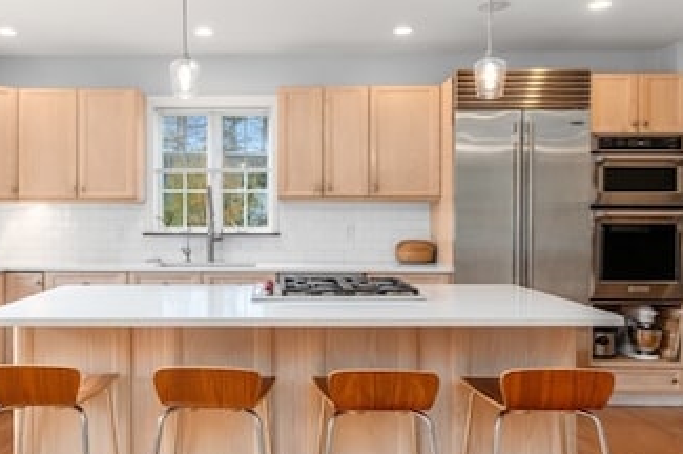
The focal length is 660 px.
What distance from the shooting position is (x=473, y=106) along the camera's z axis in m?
4.81

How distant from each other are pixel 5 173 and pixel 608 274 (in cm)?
441

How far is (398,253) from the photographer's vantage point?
5.17 m

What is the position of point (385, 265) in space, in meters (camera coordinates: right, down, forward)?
(0.31, 0.29, 5.08)

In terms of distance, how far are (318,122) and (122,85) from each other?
1640 millimetres

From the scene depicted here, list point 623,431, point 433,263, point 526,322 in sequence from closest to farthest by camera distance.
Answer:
point 526,322 → point 623,431 → point 433,263

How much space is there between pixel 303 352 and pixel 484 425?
782mm

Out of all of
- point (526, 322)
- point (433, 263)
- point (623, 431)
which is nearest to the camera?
point (526, 322)

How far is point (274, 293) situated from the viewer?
285 centimetres

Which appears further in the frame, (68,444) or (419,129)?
(419,129)

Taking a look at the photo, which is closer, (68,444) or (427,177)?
(68,444)

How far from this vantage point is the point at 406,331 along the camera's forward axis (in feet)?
9.17

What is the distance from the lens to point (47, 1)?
12.5 ft

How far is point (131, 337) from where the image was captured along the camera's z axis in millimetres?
2629

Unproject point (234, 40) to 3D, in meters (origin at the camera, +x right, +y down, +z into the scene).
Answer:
(-0.81, -1.38, 4.86)

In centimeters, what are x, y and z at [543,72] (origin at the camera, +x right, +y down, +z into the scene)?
(135, -106, 481)

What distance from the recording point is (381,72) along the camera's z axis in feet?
17.8

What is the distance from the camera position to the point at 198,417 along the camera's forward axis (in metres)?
2.64

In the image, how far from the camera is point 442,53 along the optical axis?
5.45 metres

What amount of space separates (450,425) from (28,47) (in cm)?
415

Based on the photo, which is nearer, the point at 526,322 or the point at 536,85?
the point at 526,322

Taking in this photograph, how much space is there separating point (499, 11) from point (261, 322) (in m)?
2.94

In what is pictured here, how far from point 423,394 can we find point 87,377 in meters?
1.31
